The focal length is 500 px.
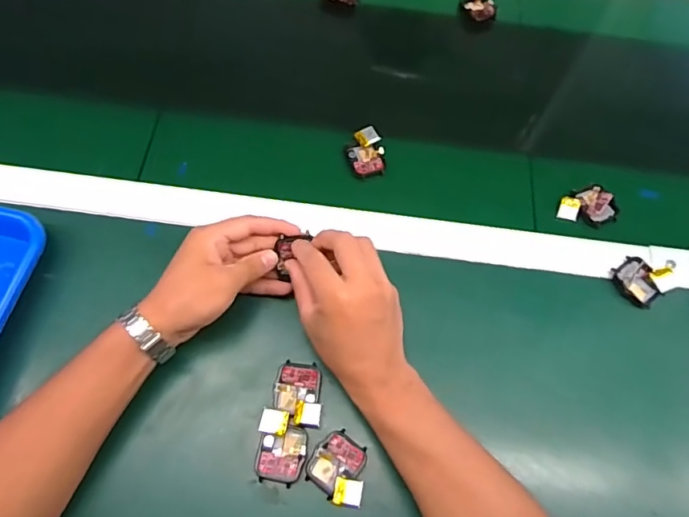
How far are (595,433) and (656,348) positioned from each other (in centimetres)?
9.9

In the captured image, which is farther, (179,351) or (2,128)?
(2,128)

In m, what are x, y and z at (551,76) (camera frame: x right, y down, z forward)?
(0.398, -0.350, 0.967)

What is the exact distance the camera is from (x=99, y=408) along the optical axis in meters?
0.379

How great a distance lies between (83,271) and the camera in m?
0.472

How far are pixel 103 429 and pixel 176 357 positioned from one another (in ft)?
0.250

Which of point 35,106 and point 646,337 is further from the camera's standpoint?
point 35,106

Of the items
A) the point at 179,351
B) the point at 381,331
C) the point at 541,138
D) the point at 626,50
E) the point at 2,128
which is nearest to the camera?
the point at 381,331

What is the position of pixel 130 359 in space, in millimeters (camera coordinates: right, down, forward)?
(-163, 77, 383)

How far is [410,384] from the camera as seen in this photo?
38.9cm

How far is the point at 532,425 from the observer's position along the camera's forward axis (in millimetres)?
453

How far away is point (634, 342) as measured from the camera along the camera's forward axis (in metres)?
0.465

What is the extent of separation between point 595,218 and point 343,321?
0.303m

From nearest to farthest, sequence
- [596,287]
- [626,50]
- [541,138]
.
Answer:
[596,287] < [626,50] < [541,138]

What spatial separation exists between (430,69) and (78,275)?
81.6 centimetres

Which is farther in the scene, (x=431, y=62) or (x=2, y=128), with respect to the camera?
(x=431, y=62)

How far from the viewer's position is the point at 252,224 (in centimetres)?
42.2

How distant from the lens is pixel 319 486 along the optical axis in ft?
1.317

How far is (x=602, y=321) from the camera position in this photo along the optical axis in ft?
1.549

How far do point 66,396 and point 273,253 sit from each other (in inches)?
7.46

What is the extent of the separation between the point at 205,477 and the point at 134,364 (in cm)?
10.6

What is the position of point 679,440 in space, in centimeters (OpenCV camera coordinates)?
(28.8, 15.6, 43.1)

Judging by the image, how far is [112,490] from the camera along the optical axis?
0.385 metres
